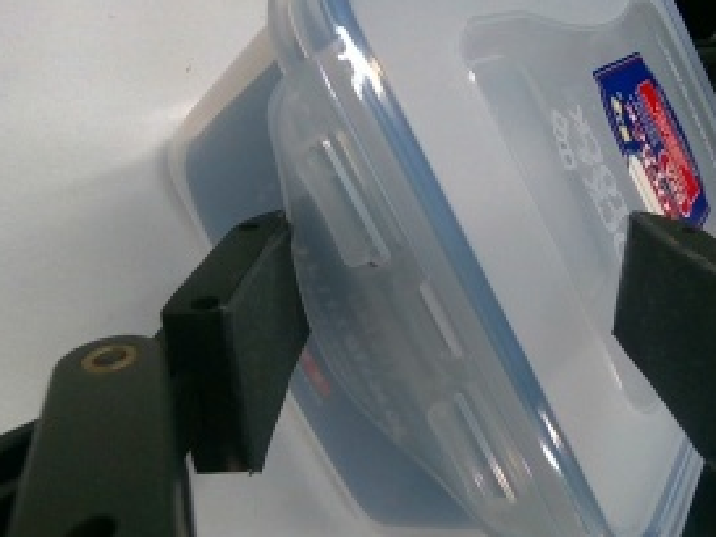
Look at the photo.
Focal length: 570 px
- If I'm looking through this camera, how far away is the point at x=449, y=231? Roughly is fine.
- 7 cm.
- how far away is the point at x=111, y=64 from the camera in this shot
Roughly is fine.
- 13 cm.
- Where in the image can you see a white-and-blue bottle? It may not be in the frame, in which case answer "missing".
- missing
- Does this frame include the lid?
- Yep.
